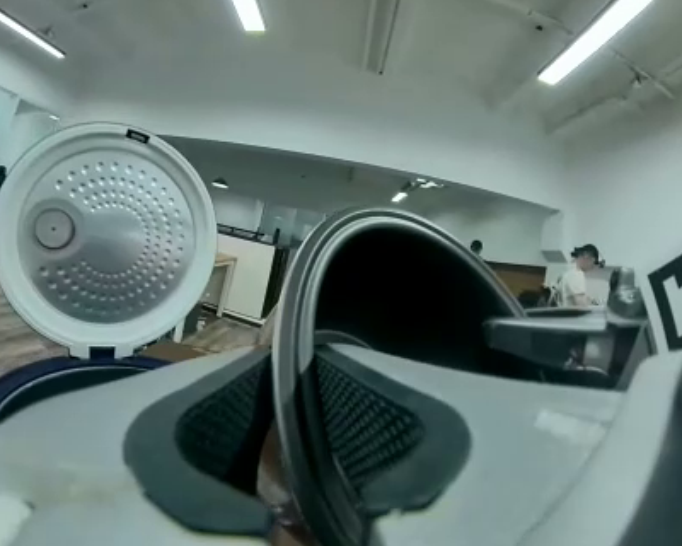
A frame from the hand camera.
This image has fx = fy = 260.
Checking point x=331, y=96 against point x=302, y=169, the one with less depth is point x=331, y=96.
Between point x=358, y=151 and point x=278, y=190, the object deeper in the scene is point x=278, y=190.
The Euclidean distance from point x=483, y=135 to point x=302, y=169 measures three hundred fifty-seven centimetres.
